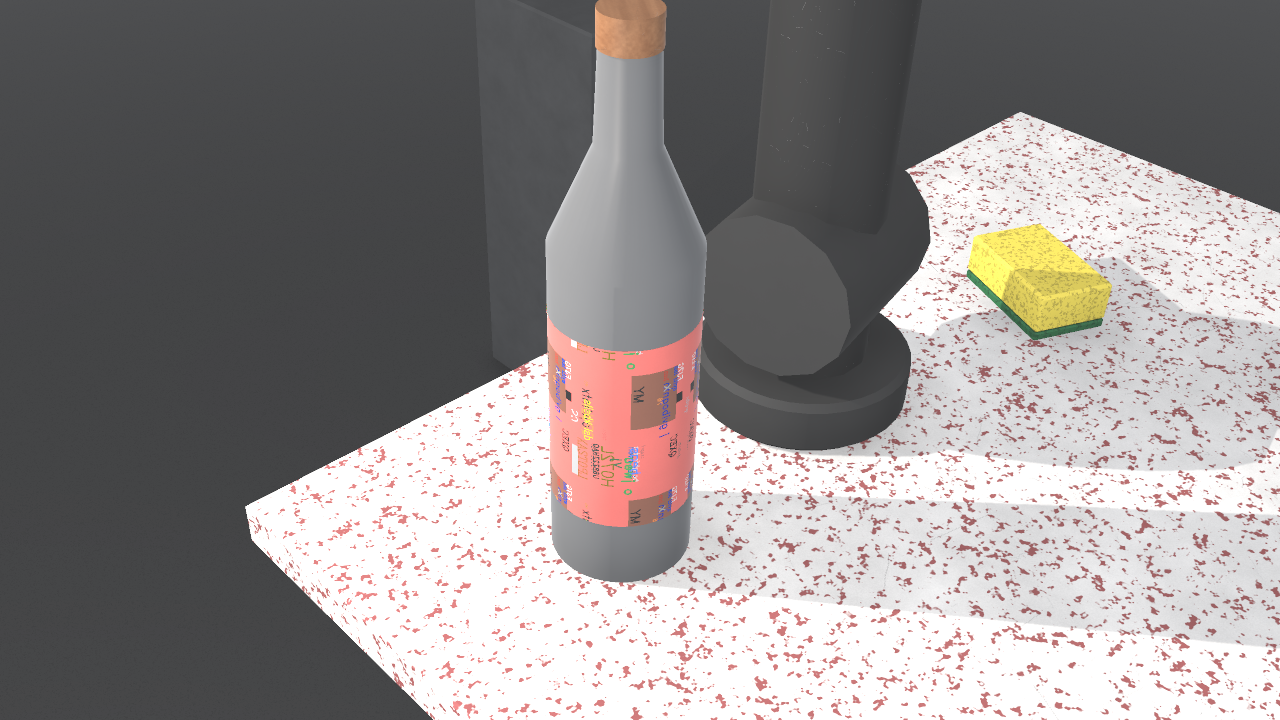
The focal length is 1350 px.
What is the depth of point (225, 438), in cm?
222.5
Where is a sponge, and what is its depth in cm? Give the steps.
Position in the image: (1038, 281)
Edge pixels: (981, 235), (1090, 327)
Apparent span = √((1090 − 981)² + (327 − 235)²) = 143 px
Real span ≈ 9.7 cm
Distance from the camera = focal length × real span / apparent span = 1350 × 9.7 / 143 = 91.6 cm
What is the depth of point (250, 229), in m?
2.765
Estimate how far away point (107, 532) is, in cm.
204.0
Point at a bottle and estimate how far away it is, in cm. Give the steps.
Position in the image: (624, 322)
Edge pixels: (546, 291), (703, 291)
Apparent span = 703 − 546 = 157 px
Real span ≈ 7.3 cm
Distance from the camera = focal length × real span / apparent span = 1350 × 7.3 / 157 = 62.8 cm
